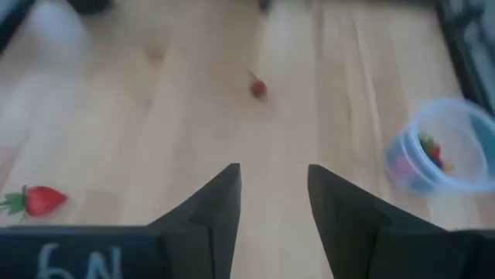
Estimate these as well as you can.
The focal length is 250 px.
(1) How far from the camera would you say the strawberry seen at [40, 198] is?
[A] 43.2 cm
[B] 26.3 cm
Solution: [B]
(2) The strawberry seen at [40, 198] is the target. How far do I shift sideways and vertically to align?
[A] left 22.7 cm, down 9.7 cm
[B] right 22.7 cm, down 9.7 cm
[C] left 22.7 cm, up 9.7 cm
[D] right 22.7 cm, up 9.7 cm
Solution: [A]
